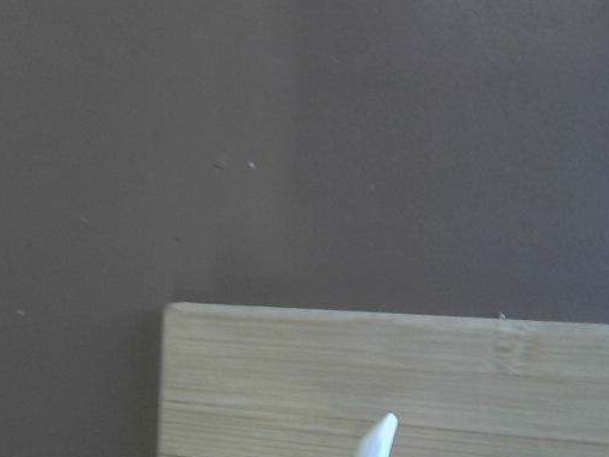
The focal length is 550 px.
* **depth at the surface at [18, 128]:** 28.2 cm
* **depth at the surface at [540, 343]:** 20.5 cm
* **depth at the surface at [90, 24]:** 27.6 cm
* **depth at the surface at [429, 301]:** 23.1 cm
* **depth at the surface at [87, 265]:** 26.8 cm
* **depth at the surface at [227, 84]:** 25.8 cm
